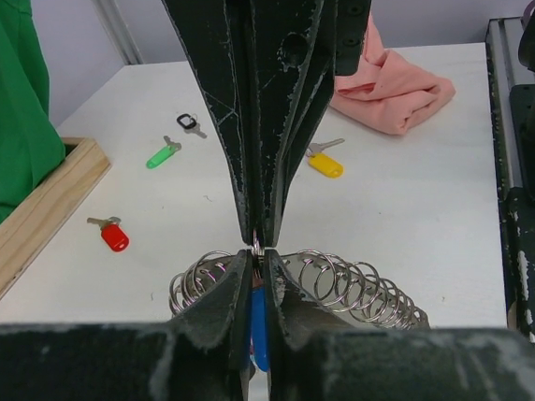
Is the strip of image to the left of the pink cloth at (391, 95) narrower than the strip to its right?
no

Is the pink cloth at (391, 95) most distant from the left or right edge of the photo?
left

